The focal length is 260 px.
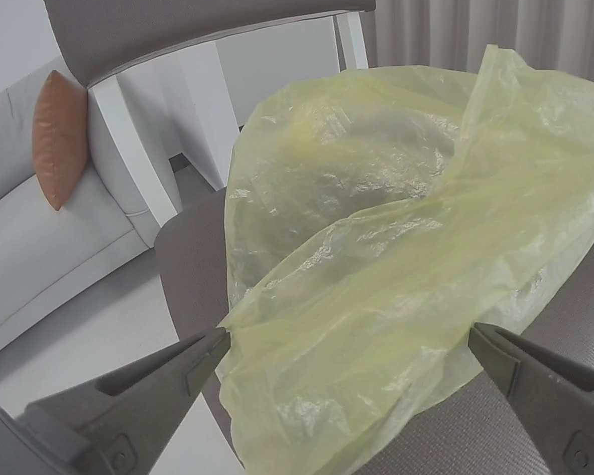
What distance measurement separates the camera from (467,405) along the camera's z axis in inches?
4.02

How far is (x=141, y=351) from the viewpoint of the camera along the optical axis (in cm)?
66.5

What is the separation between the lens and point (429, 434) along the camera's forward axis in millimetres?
100

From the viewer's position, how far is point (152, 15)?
175 mm

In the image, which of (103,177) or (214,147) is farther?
(214,147)

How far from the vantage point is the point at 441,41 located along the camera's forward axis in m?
0.99

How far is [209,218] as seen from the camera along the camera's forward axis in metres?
0.27

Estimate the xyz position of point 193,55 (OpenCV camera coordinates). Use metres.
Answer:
(-0.325, -0.515, 0.635)

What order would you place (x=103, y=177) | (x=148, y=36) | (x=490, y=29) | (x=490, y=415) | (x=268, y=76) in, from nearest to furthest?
(x=490, y=415) → (x=148, y=36) → (x=103, y=177) → (x=490, y=29) → (x=268, y=76)

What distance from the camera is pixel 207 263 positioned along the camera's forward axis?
221 millimetres

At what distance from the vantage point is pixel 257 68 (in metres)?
1.38

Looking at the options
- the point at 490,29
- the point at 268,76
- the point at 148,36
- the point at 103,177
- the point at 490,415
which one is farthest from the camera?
the point at 268,76

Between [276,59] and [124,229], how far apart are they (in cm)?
133.5

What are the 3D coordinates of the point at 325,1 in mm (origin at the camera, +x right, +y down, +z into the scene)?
(24, -288, 241)

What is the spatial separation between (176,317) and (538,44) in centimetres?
150.4

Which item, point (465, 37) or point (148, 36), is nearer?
point (148, 36)

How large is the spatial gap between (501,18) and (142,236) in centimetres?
170.2

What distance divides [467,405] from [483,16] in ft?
4.96

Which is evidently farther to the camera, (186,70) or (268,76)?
(268,76)

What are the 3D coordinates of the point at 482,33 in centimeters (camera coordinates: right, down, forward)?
(86.9, -97.6, 80.8)

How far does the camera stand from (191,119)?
819 mm

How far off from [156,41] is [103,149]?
1.776ft

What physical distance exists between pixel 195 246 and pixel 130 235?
0.61 m
